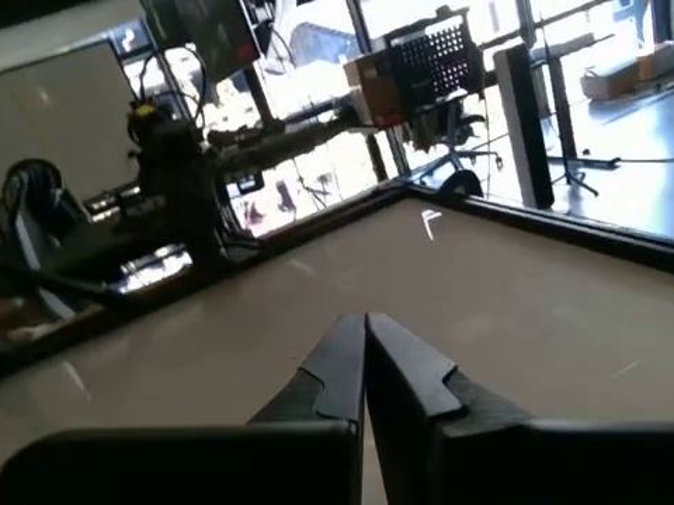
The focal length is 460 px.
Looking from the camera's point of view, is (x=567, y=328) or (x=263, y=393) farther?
(x=263, y=393)

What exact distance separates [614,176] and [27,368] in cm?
313.9

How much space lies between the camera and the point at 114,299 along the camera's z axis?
728 mm

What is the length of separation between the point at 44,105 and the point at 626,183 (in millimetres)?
3720

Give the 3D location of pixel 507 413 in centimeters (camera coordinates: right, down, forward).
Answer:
(2.3, 2.2, 6.2)

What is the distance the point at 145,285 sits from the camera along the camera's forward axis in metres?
0.752

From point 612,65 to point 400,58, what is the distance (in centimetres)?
303.4

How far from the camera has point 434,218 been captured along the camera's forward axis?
692mm

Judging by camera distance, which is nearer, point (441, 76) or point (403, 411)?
point (403, 411)

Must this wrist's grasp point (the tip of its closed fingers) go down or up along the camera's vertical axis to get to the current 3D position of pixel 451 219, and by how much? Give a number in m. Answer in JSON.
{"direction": "up", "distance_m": 0.066}

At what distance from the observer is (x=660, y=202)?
2.342 m

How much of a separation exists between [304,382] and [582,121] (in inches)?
182.95

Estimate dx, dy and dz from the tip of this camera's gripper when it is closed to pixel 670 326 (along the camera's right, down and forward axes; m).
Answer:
(0.231, 0.034, 0.220)

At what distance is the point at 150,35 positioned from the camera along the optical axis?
323.6 centimetres

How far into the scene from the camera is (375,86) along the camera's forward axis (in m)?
2.476

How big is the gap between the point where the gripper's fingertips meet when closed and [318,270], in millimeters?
546

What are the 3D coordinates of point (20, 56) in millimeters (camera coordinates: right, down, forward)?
(-2194, -1357, 3086)

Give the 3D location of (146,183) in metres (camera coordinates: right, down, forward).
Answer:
(-0.242, -0.088, 0.574)

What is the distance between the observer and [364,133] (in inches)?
108.69

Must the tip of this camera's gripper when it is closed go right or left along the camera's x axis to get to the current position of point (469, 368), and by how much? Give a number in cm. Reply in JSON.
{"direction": "right", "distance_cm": 9.5}

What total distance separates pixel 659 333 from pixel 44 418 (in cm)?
61.2

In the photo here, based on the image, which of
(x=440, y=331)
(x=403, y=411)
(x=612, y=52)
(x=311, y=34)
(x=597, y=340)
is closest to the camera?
(x=403, y=411)

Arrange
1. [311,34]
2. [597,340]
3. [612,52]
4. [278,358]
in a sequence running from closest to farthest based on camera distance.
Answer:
[597,340] → [278,358] → [311,34] → [612,52]

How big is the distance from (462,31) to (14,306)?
2.390m

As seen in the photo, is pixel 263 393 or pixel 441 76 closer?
pixel 263 393

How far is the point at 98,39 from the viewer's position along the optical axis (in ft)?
10.407

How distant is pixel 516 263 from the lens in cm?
48.4
